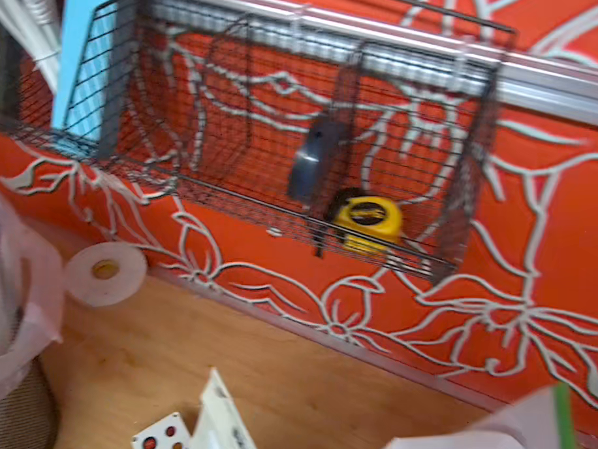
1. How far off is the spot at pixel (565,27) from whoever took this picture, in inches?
About 14.3 in from the camera.
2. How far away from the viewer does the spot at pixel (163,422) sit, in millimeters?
The spot at pixel (163,422) sits about 486 mm away.
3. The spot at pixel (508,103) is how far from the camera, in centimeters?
I'd say 40.9 cm.
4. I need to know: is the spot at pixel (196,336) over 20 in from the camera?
yes
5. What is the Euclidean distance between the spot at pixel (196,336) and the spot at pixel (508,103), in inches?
~18.5 in
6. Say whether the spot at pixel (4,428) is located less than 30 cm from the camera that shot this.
no
